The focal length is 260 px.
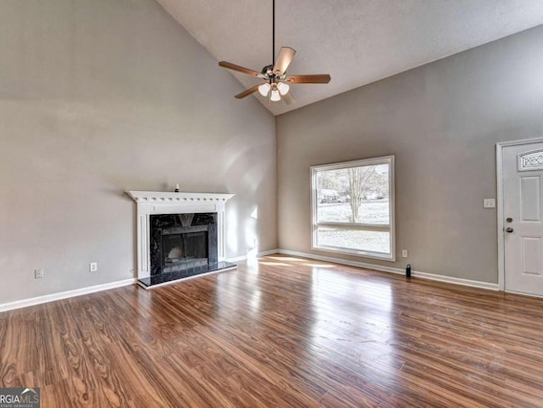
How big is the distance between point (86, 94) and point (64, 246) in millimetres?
2227

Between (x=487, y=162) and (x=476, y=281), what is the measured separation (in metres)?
1.76

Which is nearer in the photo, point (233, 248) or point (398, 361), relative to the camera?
point (398, 361)

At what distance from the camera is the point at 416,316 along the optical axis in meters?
2.84

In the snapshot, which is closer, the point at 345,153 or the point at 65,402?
the point at 65,402

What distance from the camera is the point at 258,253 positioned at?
6.18m

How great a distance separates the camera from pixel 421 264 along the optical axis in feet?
13.9

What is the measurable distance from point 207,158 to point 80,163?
81.3 inches

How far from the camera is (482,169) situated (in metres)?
3.62

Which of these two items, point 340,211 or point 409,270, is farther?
point 340,211

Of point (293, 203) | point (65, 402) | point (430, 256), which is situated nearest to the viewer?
point (65, 402)

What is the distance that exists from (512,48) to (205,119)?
5015mm

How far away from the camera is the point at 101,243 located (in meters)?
4.06

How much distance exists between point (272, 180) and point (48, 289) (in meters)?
4.53

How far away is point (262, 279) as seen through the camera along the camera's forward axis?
4.38m

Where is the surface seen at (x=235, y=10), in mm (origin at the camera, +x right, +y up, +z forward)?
(-597, 3262, 4394)

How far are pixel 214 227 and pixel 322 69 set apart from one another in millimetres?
3736

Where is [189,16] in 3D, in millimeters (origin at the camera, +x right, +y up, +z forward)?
(-1463, 3378, 4733)

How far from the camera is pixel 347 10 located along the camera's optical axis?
3.72m

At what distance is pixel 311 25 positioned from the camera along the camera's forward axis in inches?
163

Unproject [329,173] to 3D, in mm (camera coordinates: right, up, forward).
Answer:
(1311, 678, 5649)

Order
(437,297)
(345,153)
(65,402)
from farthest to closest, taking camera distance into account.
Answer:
(345,153) → (437,297) → (65,402)

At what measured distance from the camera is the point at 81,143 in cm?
389
